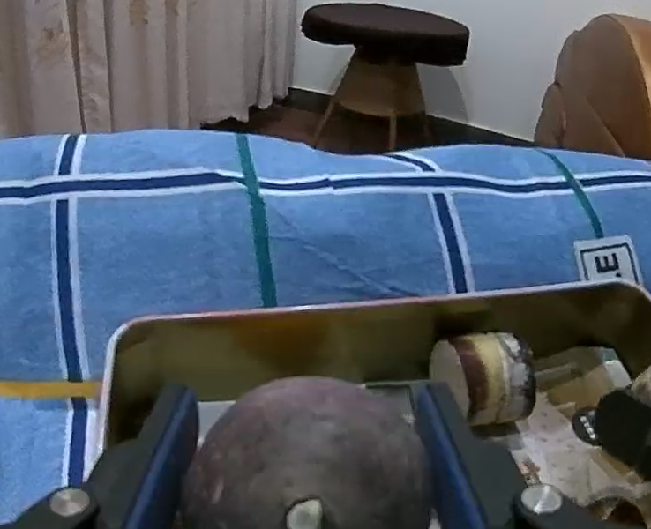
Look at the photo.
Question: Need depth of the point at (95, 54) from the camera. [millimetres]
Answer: ~1216 mm

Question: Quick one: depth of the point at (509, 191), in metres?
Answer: ~0.231 m

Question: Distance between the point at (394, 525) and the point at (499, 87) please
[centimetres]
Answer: ~243.7 cm

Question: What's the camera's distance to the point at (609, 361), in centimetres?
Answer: ~21.0 cm

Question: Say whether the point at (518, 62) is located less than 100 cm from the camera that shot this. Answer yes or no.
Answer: No

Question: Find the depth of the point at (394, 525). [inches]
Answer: ~3.4 in

